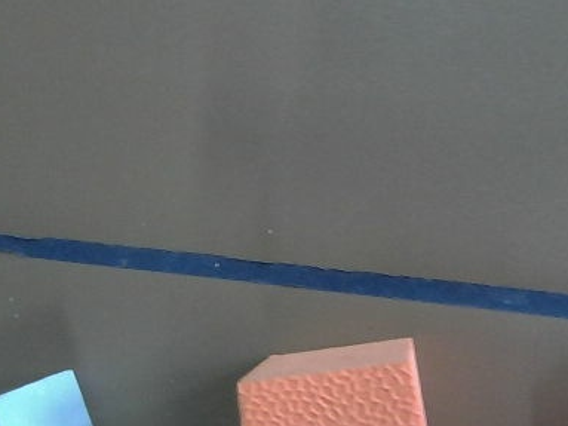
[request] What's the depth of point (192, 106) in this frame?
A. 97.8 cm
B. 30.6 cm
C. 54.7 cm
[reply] B
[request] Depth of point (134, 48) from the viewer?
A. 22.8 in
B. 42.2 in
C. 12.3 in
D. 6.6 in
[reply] C
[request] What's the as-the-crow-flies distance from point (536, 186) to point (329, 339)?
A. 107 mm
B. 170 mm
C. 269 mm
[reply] A
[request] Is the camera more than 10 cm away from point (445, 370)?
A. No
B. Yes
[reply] B
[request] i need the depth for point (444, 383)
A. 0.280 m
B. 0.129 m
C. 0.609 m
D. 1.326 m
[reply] A
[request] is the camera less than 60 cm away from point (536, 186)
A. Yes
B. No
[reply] A
